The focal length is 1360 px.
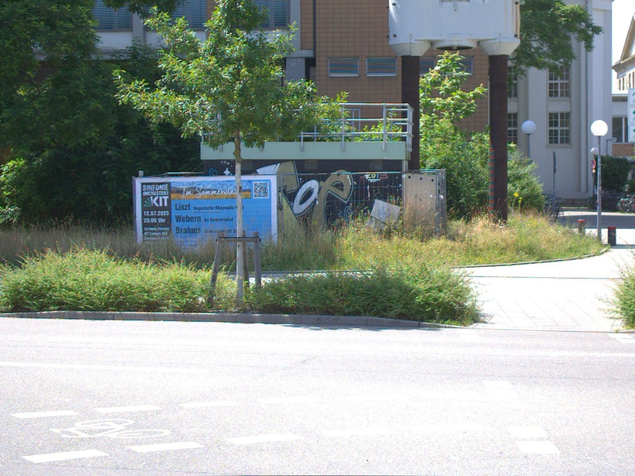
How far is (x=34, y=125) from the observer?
3242cm

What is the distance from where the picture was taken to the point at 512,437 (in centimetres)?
984

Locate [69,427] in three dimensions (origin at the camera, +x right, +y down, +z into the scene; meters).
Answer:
(-1.86, 1.41, 10.20)

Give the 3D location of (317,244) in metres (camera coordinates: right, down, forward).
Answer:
(0.00, 0.14, 29.10)

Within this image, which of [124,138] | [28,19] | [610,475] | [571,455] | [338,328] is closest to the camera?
[610,475]

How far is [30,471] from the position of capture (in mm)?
8401

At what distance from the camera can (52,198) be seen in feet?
133

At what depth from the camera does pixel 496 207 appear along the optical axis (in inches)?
1613

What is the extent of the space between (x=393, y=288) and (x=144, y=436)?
10.4 meters

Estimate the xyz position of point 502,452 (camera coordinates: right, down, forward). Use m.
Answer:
(1.23, 1.43, 9.11)

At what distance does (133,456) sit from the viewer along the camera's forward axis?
8825mm

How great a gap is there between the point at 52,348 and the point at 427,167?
72.1ft

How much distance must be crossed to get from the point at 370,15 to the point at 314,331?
40768 millimetres

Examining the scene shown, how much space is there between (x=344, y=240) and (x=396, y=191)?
259cm

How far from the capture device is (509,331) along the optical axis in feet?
62.4

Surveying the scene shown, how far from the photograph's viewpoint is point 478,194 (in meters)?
40.3

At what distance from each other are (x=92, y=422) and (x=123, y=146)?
1199 inches

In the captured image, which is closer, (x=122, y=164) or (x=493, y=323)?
(x=493, y=323)

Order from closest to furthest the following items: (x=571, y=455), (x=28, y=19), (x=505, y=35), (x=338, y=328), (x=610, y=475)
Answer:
1. (x=610, y=475)
2. (x=571, y=455)
3. (x=338, y=328)
4. (x=28, y=19)
5. (x=505, y=35)

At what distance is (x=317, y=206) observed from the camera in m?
31.3

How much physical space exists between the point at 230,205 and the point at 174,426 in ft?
67.1

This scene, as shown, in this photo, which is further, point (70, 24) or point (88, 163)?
point (88, 163)
